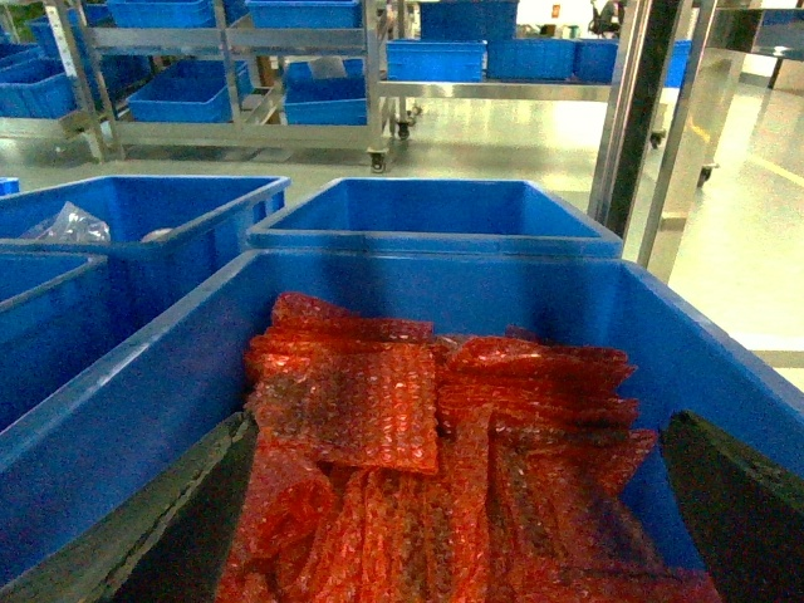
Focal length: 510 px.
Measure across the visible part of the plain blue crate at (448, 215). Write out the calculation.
Real span ≈ 36.0 cm
Opposite edges: (277, 212), (591, 219)
Span in the image = sqrt((591 - 277)^2 + (219 - 212)^2) = 314 px
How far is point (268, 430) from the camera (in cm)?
33.0
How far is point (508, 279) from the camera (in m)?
0.471
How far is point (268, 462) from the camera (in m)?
0.295
